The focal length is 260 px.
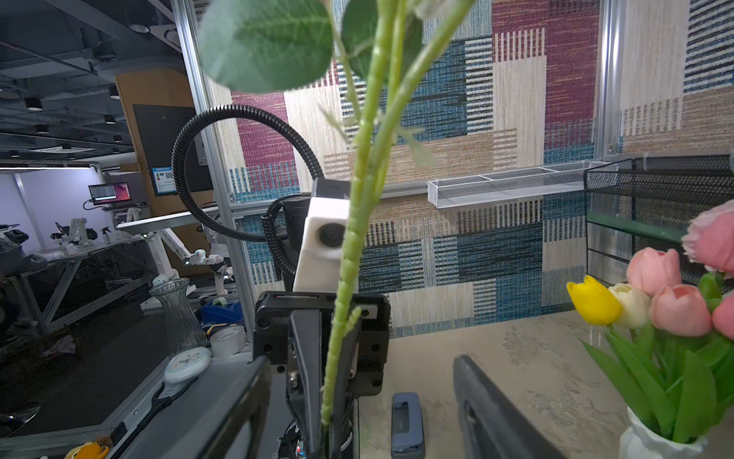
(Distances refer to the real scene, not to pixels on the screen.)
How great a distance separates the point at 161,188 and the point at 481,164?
2.976 ft

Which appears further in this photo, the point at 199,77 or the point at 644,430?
the point at 199,77

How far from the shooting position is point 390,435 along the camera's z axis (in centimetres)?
47.9

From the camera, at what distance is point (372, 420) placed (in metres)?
0.51

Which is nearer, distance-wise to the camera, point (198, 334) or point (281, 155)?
point (281, 155)

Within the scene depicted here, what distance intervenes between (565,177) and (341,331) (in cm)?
79.4

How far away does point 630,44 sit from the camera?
0.62m

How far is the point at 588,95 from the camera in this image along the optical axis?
0.69 m

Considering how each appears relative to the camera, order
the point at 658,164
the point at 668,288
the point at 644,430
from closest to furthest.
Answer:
the point at 668,288
the point at 644,430
the point at 658,164

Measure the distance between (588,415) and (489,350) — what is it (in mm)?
203

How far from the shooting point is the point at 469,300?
79.4 cm

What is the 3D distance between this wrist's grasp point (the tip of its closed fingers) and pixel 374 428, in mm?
507

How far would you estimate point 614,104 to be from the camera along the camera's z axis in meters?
0.67

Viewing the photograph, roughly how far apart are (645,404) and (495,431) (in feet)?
1.09

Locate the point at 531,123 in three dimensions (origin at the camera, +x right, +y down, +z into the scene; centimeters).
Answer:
(45.7, -26.0, 69.6)

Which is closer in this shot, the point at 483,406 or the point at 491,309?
the point at 483,406

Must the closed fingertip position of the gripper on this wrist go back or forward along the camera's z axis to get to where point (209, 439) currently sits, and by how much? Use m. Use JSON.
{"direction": "back", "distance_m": 0.034}

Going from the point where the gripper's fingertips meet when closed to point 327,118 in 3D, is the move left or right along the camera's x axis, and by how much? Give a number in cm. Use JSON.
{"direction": "left", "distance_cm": 9.3}

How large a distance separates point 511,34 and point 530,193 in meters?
0.38

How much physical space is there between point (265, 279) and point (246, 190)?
9.54 inches

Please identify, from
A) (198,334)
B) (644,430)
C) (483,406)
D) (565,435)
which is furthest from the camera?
(198,334)

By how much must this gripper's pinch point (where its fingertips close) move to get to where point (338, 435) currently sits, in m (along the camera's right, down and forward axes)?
(-0.015, 0.062, 0.054)

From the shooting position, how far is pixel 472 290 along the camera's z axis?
788mm

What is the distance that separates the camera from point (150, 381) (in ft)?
2.26

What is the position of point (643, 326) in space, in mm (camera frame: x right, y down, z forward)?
(275, 91, 251)

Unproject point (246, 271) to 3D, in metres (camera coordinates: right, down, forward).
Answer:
(-0.332, 0.116, 0.733)

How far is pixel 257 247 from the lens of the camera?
2.394 ft
